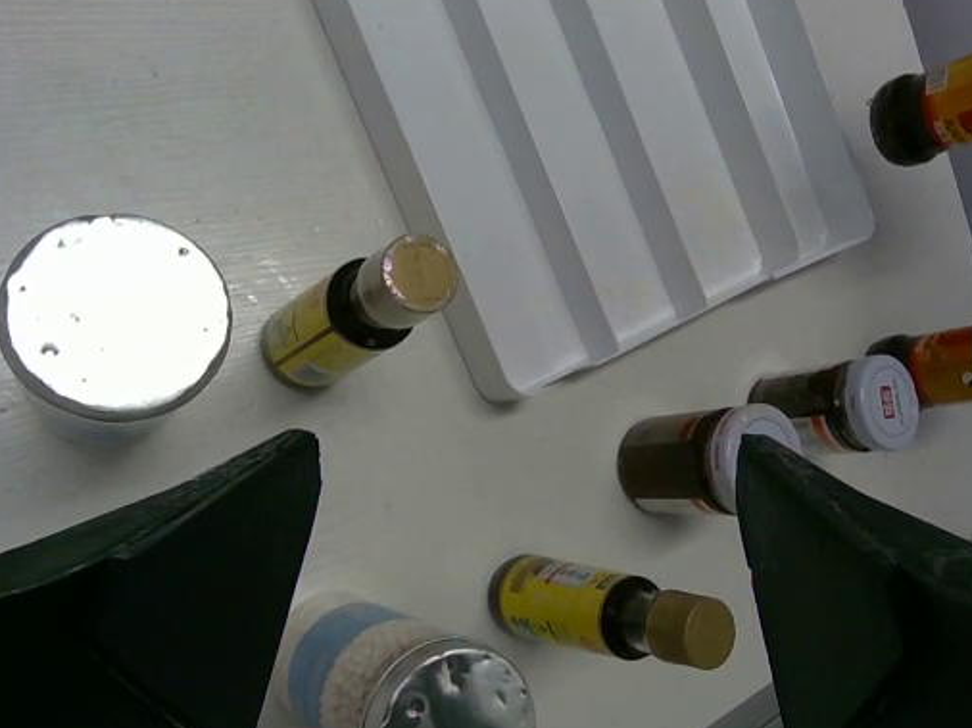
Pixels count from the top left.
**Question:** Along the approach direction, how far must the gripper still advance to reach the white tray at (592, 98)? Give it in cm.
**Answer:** About 36.9cm.

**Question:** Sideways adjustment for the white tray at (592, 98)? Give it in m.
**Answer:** About 0.030m right.

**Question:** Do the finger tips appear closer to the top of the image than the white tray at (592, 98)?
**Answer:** No.

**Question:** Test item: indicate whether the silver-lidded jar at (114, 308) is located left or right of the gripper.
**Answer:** The answer is left.

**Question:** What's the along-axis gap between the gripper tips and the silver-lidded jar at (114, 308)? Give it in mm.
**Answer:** Approximately 60mm.

